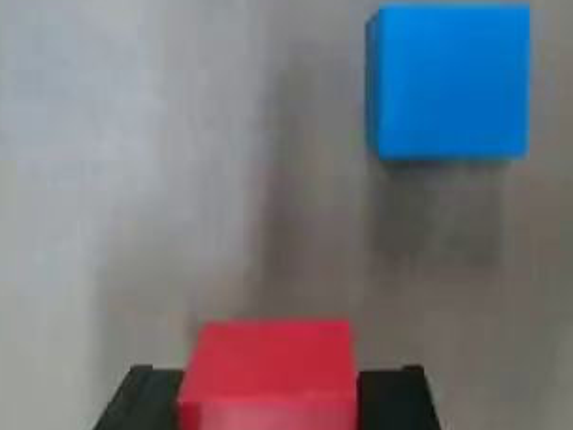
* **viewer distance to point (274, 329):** 156 mm
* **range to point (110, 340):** 208 mm
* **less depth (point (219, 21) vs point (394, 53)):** point (394, 53)
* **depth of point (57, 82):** 196 mm
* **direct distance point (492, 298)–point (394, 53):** 81 mm
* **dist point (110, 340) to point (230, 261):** 40 mm
